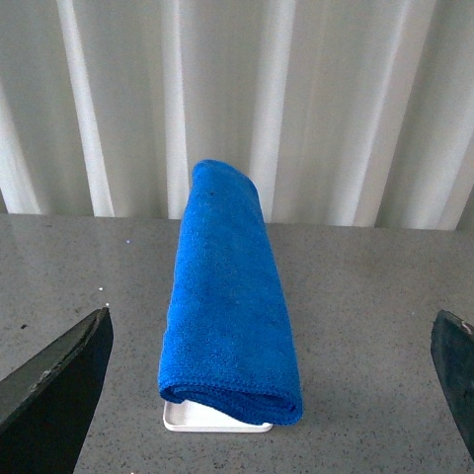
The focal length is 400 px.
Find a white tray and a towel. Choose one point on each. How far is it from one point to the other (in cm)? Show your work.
White tray: at (212, 423), depth ≈ 37.6 cm
Towel: at (227, 296), depth ≈ 33.1 cm
Offset across the image ≈ 12.8 cm
Depth offset = 37.6 - 33.1 = 4.5 cm
Distance = sqrt(offset across the image^2 + depth offset^2) = sqrt(12.8^2 + 4.5^2) = 13.6 cm
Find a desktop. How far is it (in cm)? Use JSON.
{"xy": [35, 267], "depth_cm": 58.5}
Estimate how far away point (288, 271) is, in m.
0.61
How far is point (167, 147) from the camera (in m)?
0.67
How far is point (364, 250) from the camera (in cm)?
67.1
